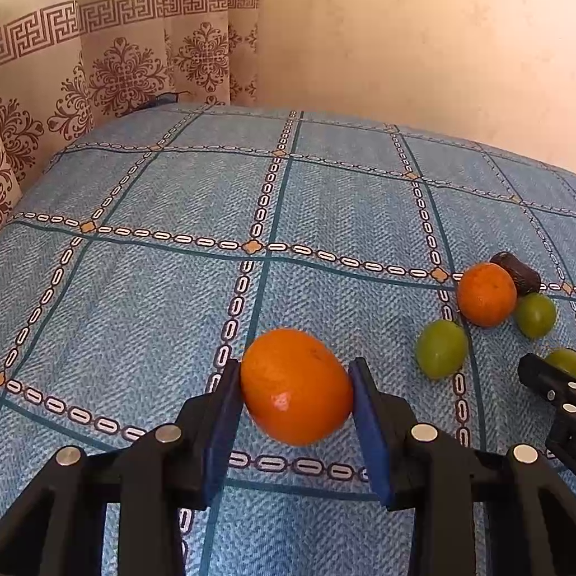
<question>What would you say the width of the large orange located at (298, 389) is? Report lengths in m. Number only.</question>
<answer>0.033</answer>
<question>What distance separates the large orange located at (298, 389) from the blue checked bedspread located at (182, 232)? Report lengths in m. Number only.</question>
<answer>0.162</answer>
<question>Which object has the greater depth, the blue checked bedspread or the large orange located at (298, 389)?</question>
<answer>blue checked bedspread</answer>
